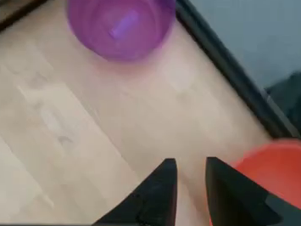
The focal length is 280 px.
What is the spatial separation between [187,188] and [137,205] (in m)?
0.27

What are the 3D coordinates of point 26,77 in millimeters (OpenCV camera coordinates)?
(-144, -42, 328)

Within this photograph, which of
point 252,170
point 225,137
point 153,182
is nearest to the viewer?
point 153,182

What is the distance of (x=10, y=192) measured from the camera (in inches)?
12.20

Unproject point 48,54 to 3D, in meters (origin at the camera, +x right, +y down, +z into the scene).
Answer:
(-0.120, -0.069, 0.333)

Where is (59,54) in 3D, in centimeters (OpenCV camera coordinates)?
(-10.8, -7.0, 33.3)

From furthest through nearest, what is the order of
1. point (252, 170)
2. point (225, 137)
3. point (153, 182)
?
point (225, 137) → point (252, 170) → point (153, 182)

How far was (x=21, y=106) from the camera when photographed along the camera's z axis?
32.3cm

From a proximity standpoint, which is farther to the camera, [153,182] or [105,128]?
[105,128]

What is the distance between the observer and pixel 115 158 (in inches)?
12.66

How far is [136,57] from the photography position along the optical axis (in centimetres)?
33.7

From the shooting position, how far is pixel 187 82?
0.34 metres

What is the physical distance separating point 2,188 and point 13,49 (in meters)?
0.16

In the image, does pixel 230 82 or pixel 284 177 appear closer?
pixel 284 177

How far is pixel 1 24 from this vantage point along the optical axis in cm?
32.2

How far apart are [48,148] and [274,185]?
26.3cm

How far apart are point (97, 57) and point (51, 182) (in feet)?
0.51

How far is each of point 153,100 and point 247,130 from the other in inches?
4.80

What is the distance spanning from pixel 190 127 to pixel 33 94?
0.19m

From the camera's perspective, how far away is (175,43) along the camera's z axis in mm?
343

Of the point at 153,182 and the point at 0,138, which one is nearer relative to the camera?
the point at 153,182

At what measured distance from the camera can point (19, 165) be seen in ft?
1.03

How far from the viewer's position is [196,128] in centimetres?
33.1
